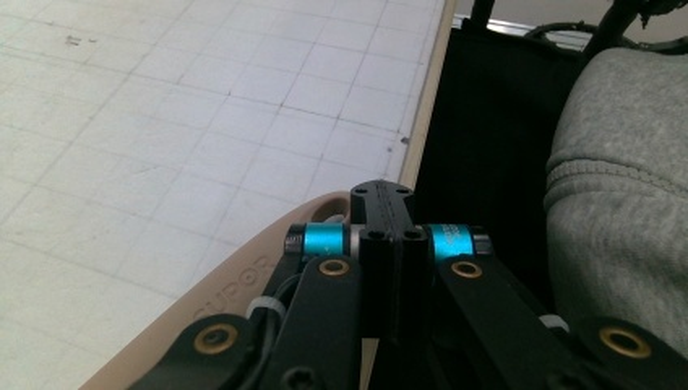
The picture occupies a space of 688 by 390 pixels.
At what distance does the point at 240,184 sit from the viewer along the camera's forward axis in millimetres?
125

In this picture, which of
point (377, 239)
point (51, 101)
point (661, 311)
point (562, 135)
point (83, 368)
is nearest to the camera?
point (377, 239)

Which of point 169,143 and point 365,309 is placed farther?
point 169,143

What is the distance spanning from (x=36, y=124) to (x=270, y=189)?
10.3 cm

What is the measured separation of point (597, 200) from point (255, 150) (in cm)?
14.1

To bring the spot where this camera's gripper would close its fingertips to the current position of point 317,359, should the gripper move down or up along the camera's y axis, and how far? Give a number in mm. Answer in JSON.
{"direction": "down", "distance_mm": 16}

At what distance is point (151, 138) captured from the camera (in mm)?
136

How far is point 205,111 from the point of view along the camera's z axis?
14.3 centimetres

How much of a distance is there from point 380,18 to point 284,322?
160mm

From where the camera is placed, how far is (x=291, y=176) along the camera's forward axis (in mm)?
126

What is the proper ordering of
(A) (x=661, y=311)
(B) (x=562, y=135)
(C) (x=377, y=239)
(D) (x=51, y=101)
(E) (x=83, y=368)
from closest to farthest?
(C) (x=377, y=239) < (E) (x=83, y=368) < (A) (x=661, y=311) < (D) (x=51, y=101) < (B) (x=562, y=135)

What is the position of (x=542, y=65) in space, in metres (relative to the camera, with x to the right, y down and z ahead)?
(0.148, -0.094, 0.258)

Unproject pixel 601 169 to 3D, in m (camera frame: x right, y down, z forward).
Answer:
(0.115, -0.011, 0.155)

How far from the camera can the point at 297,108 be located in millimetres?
143

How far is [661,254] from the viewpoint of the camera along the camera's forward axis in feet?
0.389

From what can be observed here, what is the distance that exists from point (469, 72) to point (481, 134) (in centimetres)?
5.4

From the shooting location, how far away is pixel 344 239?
79 mm

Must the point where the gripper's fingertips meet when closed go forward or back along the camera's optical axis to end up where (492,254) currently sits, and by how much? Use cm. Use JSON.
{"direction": "back", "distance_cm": 3.4}

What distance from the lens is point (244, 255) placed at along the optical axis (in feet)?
0.318

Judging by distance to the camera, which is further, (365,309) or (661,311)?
(661,311)

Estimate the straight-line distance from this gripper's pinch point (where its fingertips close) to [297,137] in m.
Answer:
0.046

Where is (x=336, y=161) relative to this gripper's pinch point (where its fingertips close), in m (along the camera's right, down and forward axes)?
(-0.013, -0.018, 0.017)

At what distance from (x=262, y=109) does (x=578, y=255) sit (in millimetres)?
142

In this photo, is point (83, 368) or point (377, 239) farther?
point (83, 368)

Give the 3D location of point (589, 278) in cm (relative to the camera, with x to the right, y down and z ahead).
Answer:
(9.7, 3.4, 13.7)

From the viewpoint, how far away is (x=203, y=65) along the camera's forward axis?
0.157 meters
